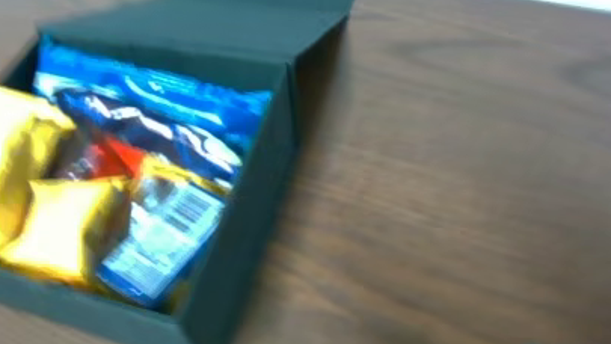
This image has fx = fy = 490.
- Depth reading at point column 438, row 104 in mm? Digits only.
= 395
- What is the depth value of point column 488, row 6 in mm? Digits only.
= 470
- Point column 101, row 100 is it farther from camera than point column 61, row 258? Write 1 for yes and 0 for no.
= 1
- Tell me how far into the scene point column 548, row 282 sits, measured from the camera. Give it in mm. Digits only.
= 300
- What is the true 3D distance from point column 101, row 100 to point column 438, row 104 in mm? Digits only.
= 250
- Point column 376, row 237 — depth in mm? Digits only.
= 323
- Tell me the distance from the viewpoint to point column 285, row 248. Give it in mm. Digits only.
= 320
